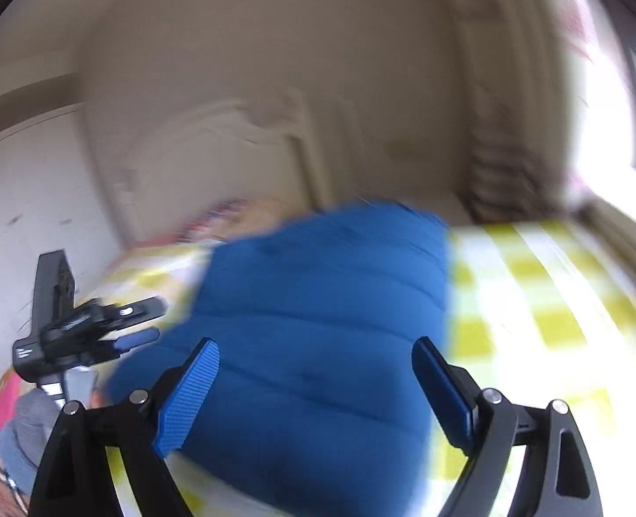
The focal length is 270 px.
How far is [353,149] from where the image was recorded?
103.8 centimetres

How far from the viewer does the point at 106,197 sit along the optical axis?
1605mm

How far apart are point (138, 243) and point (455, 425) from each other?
2103mm

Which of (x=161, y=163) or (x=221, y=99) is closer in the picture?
(x=221, y=99)

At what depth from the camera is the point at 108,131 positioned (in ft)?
4.38

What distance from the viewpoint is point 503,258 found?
301 mm

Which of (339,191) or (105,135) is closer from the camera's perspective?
(339,191)

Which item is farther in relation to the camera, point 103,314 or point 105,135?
point 105,135

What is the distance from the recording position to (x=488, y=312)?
0.23 metres

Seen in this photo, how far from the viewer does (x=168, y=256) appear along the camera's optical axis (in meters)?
0.55

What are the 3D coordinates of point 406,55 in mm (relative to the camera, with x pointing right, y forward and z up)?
(341, 778, 783)

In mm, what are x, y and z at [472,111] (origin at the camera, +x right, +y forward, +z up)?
(596, 807, 573)

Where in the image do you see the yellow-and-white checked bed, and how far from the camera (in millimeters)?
(535, 322), 197 millimeters

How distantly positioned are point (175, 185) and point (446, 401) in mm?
1604

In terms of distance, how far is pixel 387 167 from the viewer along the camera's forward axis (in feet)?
3.40

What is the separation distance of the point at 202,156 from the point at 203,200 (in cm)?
24.1

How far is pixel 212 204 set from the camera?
133.1 cm

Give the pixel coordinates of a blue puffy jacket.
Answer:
(317, 331)

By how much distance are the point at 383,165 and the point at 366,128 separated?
168 mm
